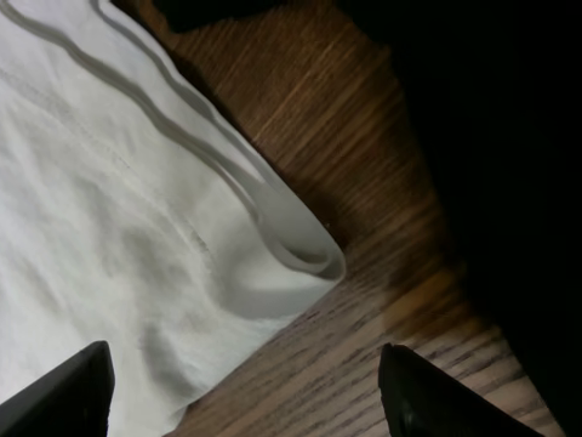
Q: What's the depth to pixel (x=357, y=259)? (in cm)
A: 10.4 centimeters.
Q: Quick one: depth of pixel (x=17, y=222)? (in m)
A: Estimated at 0.147 meters.
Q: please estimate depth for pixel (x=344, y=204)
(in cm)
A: Close to 10.0 centimeters.
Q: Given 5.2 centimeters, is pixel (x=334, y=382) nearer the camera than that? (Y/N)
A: N.
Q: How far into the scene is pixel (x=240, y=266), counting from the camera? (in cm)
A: Roughly 11.3 centimeters.
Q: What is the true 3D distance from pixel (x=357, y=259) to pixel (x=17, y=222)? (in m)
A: Around 0.133 meters, point to point.
